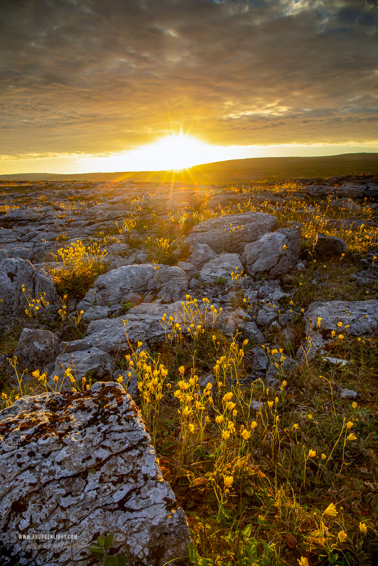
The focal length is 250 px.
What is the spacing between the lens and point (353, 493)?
2324 millimetres

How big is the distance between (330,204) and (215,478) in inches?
687

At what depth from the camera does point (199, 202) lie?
16.8 meters

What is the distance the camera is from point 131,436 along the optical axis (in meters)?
2.06

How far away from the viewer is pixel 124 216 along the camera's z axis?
14.1 m

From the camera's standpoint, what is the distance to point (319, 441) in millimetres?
2857

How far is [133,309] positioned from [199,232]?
4919mm

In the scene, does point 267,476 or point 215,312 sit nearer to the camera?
point 267,476

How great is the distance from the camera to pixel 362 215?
13047mm

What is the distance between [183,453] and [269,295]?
3.90m

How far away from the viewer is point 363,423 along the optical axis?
9.71ft

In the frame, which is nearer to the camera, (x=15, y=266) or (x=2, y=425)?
(x=2, y=425)

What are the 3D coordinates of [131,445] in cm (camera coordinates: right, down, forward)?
(-46, 129, 201)

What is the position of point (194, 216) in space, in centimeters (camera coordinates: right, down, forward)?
(27, -305, 1166)

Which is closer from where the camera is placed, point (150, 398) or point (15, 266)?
point (150, 398)

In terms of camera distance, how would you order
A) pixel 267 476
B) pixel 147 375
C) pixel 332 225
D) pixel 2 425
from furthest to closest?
1. pixel 332 225
2. pixel 147 375
3. pixel 267 476
4. pixel 2 425

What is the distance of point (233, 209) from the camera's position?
13820 mm

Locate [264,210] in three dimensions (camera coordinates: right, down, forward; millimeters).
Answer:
(3873, -3751, 13047)

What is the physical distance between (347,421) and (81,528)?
9.52ft

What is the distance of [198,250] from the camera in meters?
7.95

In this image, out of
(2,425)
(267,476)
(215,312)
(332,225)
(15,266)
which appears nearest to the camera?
(2,425)

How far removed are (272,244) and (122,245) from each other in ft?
17.9

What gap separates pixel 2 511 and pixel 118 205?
17960 mm
